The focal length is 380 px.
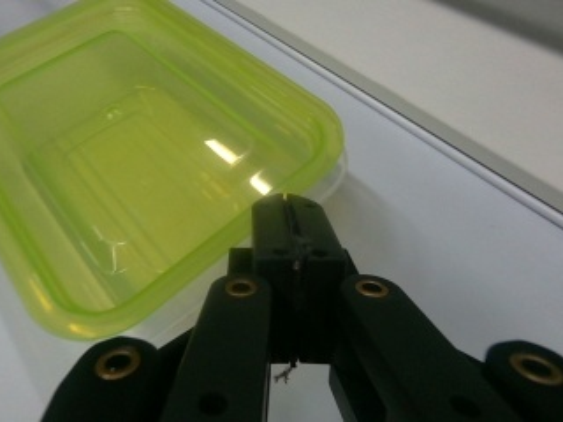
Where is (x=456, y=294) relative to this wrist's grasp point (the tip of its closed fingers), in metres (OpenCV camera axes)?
(0.067, 0.025, 0.038)

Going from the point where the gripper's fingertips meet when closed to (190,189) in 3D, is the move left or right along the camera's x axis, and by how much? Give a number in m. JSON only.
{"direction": "left", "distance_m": 0.040}

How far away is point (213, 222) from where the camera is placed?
0.166 meters

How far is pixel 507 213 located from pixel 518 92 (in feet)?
0.201

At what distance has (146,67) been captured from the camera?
214mm

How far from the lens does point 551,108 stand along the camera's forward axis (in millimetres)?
182

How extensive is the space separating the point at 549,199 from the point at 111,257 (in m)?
0.180

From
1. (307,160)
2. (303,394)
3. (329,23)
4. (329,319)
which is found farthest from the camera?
(329,23)

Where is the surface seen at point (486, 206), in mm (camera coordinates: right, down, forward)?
(86, -2, 171)

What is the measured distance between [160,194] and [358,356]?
0.130 m

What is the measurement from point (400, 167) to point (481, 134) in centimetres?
3.6

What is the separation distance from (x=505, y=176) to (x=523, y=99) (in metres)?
0.042

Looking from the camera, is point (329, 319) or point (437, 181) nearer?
point (329, 319)

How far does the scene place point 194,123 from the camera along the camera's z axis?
0.193m

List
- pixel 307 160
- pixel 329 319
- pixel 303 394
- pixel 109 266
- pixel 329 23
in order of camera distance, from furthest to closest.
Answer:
pixel 329 23
pixel 307 160
pixel 109 266
pixel 303 394
pixel 329 319

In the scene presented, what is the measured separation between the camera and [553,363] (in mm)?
60

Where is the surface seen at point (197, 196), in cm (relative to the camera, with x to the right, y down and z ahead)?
(-3.9, -0.7, 17.2)

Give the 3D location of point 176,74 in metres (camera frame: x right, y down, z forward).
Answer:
(-0.059, -0.077, 0.210)

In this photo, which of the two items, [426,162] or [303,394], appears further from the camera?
[426,162]

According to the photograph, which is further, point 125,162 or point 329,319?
point 125,162

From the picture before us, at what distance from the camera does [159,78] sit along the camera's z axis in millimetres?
210

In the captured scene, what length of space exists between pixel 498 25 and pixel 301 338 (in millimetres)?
215

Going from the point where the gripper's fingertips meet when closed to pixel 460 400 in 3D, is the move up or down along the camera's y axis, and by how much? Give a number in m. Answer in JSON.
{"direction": "down", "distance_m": 0.017}

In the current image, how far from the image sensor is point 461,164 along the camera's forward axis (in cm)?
18.2

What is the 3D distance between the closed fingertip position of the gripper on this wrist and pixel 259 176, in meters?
0.069

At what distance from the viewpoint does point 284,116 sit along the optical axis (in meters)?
0.183

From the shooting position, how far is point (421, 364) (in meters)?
0.055
